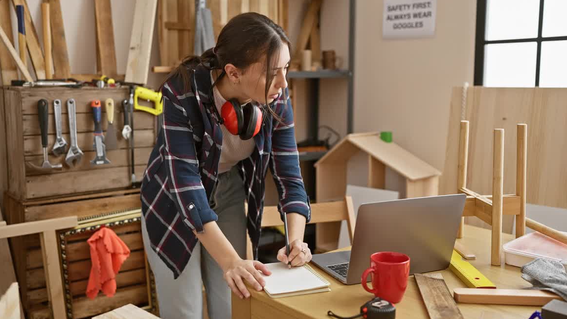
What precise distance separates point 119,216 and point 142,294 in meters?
0.41

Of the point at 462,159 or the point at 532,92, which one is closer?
the point at 462,159

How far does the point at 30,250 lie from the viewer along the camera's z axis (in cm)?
247

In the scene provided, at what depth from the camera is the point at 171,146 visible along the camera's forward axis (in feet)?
4.67

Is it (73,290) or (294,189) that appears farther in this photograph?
(73,290)

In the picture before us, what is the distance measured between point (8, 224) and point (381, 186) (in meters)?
1.94

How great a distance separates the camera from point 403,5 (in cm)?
313

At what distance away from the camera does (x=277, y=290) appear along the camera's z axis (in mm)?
1236

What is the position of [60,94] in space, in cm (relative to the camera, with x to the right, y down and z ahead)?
(-97, -29, 244)

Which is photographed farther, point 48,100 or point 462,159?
point 48,100

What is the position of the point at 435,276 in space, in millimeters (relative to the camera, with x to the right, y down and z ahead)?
(362, 278, 1342)

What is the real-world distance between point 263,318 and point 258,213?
0.56 metres

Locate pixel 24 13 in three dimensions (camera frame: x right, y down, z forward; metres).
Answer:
(-1.23, -0.70, 2.66)

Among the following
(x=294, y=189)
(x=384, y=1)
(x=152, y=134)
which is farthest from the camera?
(x=384, y=1)

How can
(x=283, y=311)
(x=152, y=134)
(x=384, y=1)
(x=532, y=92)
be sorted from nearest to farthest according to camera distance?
(x=283, y=311), (x=532, y=92), (x=152, y=134), (x=384, y=1)

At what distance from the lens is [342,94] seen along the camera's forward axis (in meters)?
3.64

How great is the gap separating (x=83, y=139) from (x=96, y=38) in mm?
684

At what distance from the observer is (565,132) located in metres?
2.18

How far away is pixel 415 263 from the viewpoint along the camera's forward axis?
1.35 meters

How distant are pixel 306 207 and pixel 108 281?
4.19ft

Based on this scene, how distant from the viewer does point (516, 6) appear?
9.06 ft

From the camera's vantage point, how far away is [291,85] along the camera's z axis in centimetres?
364

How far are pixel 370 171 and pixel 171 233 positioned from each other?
1702mm
